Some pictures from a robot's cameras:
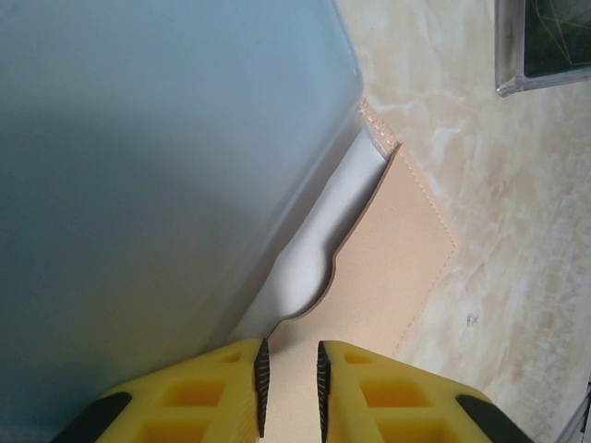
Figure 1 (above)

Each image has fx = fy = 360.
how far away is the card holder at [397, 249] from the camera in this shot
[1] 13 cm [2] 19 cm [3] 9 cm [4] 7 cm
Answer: 1
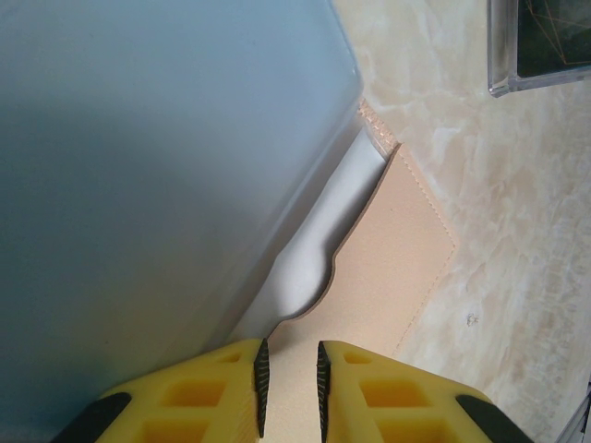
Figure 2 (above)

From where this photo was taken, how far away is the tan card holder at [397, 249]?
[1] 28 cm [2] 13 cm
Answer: 2
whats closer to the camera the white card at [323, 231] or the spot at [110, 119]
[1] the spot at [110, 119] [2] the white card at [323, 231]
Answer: 1
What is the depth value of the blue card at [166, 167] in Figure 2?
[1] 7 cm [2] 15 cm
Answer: 1
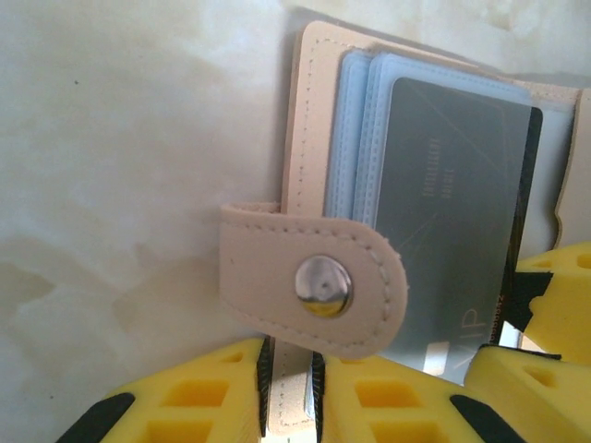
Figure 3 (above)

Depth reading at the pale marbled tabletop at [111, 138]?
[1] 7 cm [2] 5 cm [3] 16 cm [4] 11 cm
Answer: 1
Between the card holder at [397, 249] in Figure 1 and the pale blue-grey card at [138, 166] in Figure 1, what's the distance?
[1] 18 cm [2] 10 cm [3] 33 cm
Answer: 2
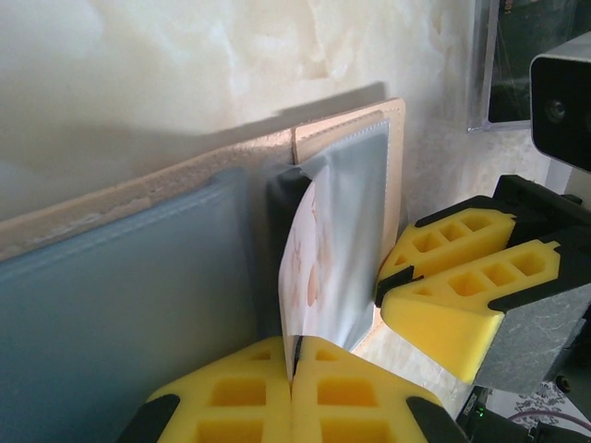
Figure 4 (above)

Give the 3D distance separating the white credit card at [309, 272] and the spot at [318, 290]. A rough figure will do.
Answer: 1 cm.
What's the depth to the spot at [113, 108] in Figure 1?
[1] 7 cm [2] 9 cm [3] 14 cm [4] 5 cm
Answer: 1
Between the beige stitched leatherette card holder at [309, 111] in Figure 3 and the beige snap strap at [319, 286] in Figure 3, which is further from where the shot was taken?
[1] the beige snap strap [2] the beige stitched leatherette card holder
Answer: 2
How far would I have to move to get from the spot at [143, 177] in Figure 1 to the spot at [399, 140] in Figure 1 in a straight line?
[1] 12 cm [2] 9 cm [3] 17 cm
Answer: 2
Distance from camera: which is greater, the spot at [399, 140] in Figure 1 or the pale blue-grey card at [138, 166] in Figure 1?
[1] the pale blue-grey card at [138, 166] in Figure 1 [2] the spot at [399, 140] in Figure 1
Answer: 2
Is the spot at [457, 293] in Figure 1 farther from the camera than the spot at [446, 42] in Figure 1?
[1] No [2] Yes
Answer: 2
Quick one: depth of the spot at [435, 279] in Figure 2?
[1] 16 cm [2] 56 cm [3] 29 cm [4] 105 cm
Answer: 1
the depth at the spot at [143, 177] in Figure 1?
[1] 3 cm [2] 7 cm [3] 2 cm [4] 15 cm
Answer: 2
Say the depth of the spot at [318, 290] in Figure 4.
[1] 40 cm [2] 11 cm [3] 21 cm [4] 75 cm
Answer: 2
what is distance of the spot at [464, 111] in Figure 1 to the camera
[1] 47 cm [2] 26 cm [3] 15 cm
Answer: 3
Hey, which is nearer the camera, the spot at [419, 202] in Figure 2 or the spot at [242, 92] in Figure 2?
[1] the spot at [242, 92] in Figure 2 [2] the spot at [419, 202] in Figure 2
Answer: 1
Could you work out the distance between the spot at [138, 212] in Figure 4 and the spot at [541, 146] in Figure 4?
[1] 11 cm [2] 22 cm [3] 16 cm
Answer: 3
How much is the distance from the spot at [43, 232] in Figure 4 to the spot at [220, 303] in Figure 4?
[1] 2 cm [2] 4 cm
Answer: 2
